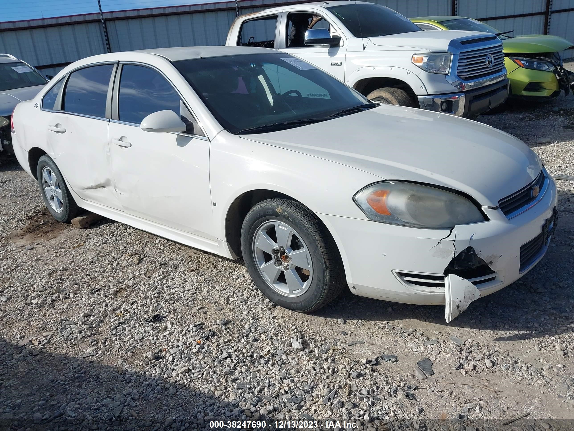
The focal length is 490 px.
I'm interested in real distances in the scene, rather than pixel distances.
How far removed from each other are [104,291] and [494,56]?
578 centimetres

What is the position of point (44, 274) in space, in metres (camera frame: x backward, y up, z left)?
(-4.02, -0.48, 1.98)

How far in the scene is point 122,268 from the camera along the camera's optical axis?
401 centimetres

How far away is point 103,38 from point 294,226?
13.0m

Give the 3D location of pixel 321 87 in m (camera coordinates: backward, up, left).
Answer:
(-4.08, 1.06, -0.29)

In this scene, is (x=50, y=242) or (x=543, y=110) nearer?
(x=50, y=242)

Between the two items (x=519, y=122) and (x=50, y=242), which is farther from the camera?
(x=519, y=122)

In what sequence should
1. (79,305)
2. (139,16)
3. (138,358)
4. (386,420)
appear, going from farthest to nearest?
1. (139,16)
2. (79,305)
3. (138,358)
4. (386,420)

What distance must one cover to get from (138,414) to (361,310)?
1.45m

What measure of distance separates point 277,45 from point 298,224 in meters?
5.15

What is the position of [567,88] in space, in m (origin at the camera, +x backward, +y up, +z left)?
(-8.47, 2.18, -4.83)

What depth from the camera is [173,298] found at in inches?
137

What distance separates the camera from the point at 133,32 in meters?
13.8

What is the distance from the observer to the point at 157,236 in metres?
4.53

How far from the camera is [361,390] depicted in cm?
244

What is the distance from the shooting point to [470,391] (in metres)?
2.37

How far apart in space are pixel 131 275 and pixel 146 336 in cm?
92

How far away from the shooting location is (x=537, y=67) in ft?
26.8

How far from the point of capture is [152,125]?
3.25m

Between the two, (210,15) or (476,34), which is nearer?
(476,34)

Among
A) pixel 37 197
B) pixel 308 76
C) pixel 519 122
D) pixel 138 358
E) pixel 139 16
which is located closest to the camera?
pixel 138 358

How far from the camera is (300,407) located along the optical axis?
7.79 ft

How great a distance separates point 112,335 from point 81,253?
1514 mm
